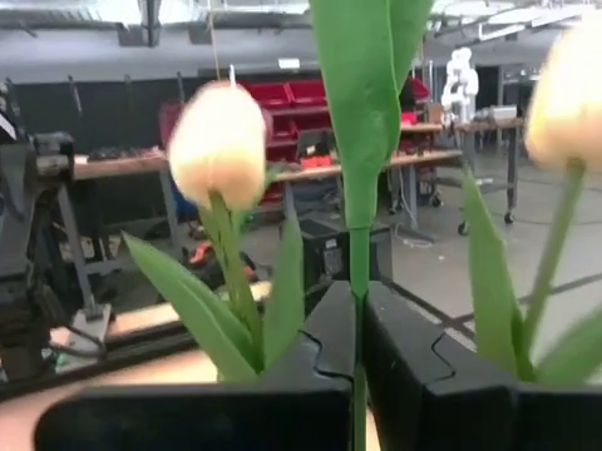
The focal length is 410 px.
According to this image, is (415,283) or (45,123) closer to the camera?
(415,283)

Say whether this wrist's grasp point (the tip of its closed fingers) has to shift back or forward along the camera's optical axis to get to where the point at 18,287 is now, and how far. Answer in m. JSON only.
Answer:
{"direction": "forward", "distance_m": 0.388}

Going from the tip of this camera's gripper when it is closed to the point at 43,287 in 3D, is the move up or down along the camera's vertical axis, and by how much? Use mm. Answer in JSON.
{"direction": "down", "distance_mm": 59}

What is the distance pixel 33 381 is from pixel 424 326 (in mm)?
598

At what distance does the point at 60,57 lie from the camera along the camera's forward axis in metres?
4.448

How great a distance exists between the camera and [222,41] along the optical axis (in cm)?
465.5

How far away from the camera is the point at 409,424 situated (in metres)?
0.065

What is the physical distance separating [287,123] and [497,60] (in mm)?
2694

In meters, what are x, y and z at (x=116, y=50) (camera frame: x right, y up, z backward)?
(-2.013, 1.911, -4.526)

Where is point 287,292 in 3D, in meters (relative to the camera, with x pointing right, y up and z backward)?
(-0.004, -0.020, -0.124)

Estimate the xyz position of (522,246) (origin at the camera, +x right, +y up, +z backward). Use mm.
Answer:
(1795, -167, -3177)

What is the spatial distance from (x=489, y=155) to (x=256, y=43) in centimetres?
301.7

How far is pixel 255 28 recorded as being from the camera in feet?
15.404

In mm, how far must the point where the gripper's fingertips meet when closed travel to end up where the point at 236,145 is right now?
65

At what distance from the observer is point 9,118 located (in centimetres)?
44.2

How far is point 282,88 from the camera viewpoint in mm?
4437

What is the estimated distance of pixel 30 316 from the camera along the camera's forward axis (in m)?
0.506

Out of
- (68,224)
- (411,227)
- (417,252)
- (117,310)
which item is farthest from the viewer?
(411,227)

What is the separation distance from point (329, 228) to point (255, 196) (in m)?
2.230

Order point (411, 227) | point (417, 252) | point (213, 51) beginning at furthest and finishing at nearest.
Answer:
point (213, 51) → point (411, 227) → point (417, 252)

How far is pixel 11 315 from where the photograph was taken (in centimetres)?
49.2

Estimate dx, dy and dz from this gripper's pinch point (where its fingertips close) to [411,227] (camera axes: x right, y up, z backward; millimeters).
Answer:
(1074, 1, -3812)

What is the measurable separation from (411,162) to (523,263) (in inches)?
46.40

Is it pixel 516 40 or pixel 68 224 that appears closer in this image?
pixel 68 224

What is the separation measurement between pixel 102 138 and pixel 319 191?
229.5 cm

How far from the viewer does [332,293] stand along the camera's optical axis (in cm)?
9.6

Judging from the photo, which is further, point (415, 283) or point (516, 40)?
point (516, 40)
